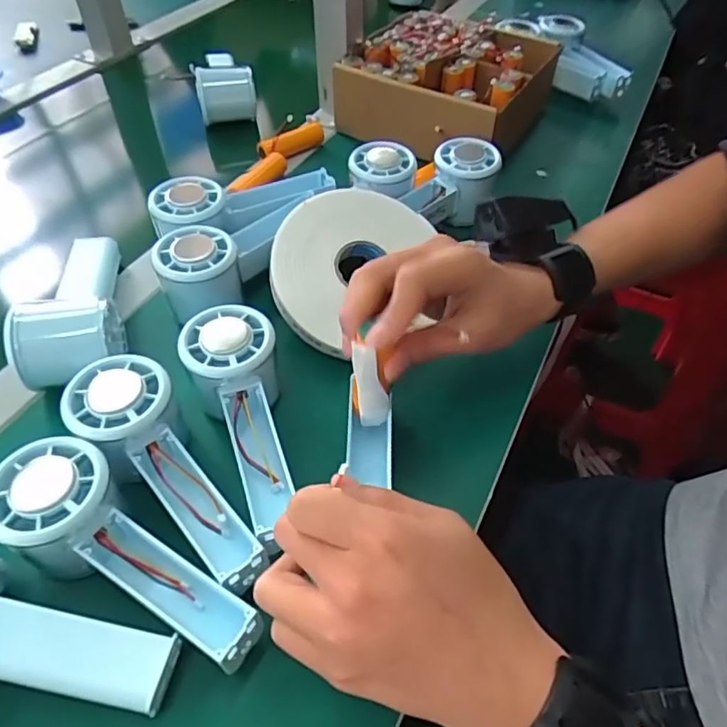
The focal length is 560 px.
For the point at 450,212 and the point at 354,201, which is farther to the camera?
the point at 450,212

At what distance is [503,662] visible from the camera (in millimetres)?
221

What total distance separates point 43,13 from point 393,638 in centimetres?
98.5

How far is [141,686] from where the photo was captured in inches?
10.26

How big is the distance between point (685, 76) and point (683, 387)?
53.0 centimetres

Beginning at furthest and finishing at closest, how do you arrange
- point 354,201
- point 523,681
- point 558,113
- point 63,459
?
point 558,113 → point 354,201 → point 63,459 → point 523,681

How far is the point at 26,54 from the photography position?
73.0cm

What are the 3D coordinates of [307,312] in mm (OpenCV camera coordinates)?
(-39, -36, 391)

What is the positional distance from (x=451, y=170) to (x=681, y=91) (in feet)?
1.841

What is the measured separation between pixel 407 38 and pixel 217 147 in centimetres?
24.7

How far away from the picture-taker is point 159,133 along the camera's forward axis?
801mm

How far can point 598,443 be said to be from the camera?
1221 millimetres

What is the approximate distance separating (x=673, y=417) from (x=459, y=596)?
978 mm

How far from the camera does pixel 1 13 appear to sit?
0.813m

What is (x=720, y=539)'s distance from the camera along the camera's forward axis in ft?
1.224

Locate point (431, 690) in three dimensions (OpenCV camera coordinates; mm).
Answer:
(27, 130, 222)

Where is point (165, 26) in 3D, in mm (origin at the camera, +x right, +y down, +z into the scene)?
(-293, -499, 827)

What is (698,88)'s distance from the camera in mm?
759

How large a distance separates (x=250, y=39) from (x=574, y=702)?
112.2 centimetres

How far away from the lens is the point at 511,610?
234mm

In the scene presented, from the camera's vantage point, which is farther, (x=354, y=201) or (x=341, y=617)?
(x=354, y=201)

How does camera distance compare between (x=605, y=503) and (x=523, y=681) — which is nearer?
(x=523, y=681)

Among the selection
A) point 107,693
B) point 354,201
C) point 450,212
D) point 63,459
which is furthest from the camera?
point 450,212
